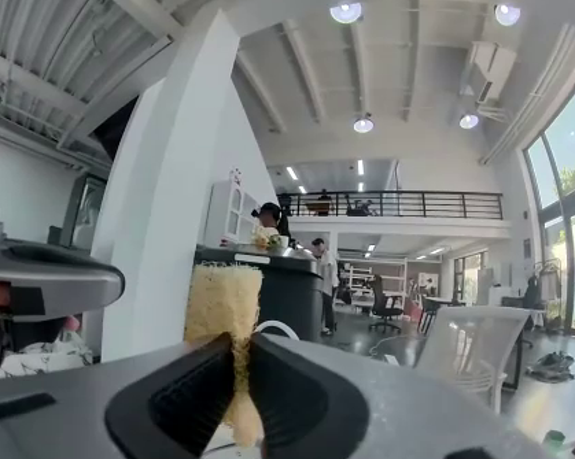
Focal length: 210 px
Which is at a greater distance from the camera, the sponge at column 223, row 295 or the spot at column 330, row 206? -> The spot at column 330, row 206.
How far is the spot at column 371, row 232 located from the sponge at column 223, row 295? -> Roughly 21.8 feet.
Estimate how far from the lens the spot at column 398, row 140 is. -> Roughly 19.2 feet.
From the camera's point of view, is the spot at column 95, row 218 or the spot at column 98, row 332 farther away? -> The spot at column 95, row 218.
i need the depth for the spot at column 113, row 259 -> Roughly 1.9 feet.
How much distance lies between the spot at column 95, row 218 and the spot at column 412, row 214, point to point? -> Roughly 23.9 feet.
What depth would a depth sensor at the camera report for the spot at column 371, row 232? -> Roughly 20.4 feet.
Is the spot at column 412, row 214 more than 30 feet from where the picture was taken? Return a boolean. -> False
